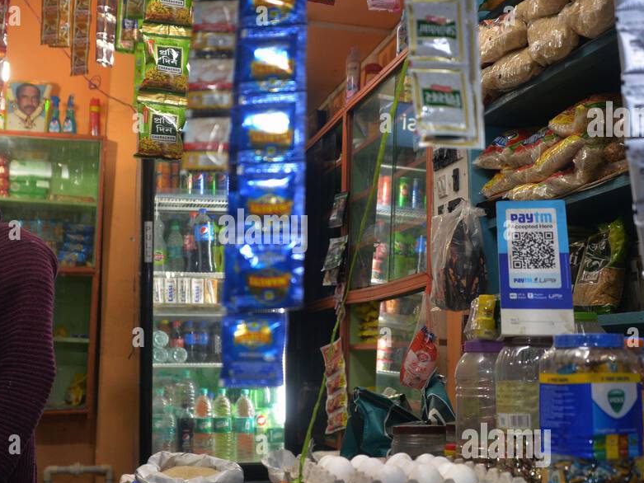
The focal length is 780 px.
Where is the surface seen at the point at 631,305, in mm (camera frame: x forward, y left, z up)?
(2697, -1032, -216)

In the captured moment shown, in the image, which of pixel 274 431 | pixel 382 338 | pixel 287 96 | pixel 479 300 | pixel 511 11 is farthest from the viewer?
pixel 274 431

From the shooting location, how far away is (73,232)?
5.62 metres

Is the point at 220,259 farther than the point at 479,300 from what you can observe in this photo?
Yes

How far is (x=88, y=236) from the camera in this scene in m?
5.64

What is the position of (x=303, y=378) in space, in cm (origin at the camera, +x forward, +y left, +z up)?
(567, 14, -100)

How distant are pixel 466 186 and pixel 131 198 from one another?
3219mm

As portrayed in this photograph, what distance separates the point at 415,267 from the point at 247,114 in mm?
3199

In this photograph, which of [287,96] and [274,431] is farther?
[274,431]

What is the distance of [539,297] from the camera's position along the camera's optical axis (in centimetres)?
168

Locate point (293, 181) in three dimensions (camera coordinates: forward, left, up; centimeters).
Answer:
(107, 4, 8)

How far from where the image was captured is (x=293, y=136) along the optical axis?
109 centimetres

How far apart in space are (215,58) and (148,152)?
6.94ft

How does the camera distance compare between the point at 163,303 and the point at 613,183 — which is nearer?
the point at 613,183

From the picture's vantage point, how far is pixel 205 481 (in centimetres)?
318

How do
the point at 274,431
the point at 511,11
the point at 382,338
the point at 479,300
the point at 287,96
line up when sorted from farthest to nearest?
1. the point at 274,431
2. the point at 382,338
3. the point at 511,11
4. the point at 479,300
5. the point at 287,96

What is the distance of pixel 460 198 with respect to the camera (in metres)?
3.33

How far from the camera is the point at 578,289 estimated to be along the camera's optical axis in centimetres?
273

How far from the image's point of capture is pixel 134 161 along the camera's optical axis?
5787 millimetres

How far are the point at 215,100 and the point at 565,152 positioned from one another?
5.82ft

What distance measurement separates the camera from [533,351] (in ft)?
5.64

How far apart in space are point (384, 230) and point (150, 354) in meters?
1.72

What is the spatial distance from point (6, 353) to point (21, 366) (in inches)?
2.2
